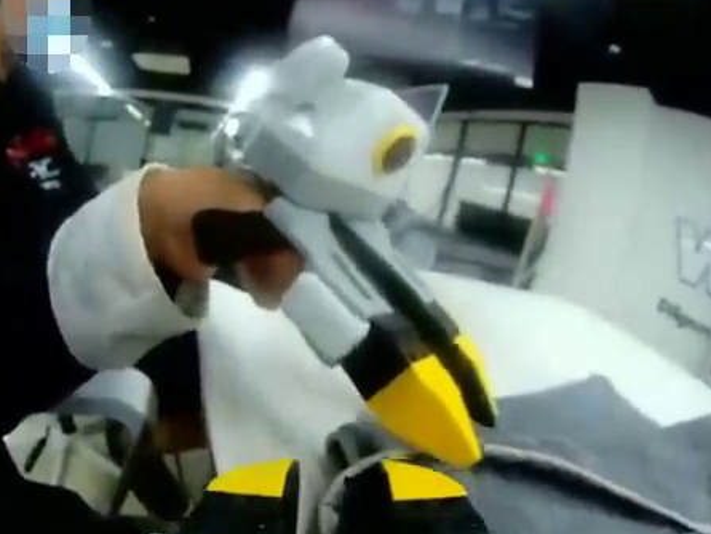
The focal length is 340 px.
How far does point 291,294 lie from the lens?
0.444 feet

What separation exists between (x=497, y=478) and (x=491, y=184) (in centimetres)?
445.7

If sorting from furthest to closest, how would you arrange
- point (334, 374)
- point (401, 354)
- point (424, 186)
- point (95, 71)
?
1. point (424, 186)
2. point (95, 71)
3. point (334, 374)
4. point (401, 354)

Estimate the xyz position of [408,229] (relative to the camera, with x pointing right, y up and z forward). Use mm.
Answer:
(392, 281, 2502)

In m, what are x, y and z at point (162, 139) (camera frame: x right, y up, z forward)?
(-2.538, 1.804, 3.838)

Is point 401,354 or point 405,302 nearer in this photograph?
point 401,354

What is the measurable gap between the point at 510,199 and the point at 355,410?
13.817 ft

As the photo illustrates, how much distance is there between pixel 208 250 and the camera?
0.152 meters

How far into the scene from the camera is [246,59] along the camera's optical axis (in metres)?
3.697

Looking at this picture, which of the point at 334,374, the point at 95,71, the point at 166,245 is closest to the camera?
the point at 166,245

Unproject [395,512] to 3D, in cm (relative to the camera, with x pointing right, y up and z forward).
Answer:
(1.2, -6.2, 7.0)

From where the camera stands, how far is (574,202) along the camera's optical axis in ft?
7.908

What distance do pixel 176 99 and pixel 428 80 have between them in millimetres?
4507

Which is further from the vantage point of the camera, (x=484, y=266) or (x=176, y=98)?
(x=176, y=98)

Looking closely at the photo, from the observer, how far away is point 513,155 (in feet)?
12.424

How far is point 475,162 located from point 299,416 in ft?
15.567

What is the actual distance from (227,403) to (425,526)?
0.419 ft

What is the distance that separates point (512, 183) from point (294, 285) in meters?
4.300

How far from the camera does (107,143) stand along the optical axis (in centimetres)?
347.1

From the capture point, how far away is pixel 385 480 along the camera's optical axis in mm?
87

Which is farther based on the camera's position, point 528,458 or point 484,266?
point 484,266

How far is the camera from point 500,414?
0.647 feet

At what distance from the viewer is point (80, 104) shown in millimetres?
3054
